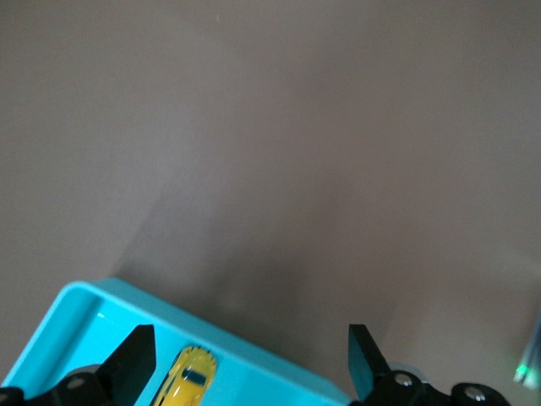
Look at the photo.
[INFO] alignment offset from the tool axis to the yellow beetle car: 7.3 cm left, 12.2 cm down
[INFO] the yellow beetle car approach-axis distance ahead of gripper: 15.3 cm
